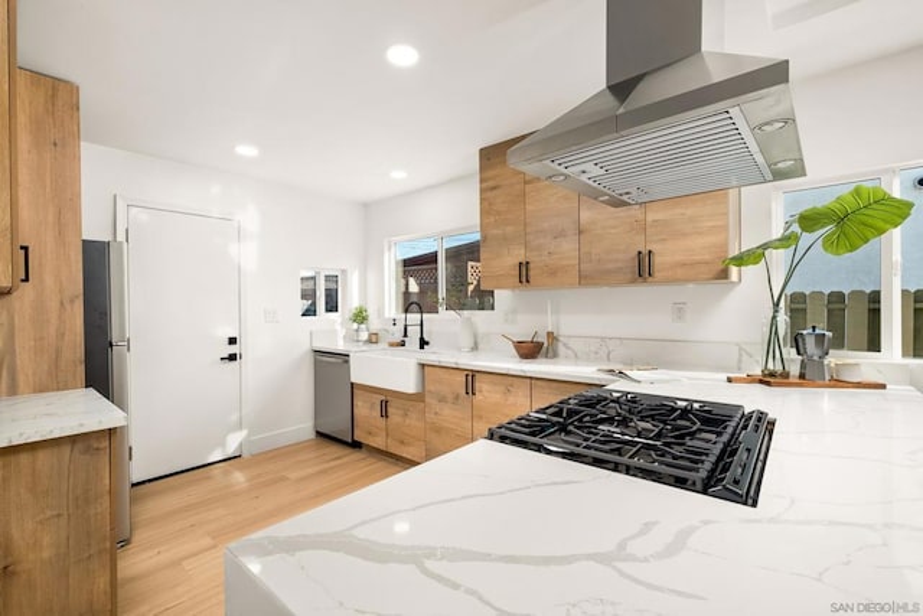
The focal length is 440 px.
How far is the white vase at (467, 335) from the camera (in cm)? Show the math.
Edges: (468, 315), (468, 351)
Real size ≈ 29.4 cm
Size in the image = 351 − 315 = 36 px
Distance = focal length × real size ÷ size in the image = 440 × 29.4 ÷ 36 = 359.3 cm
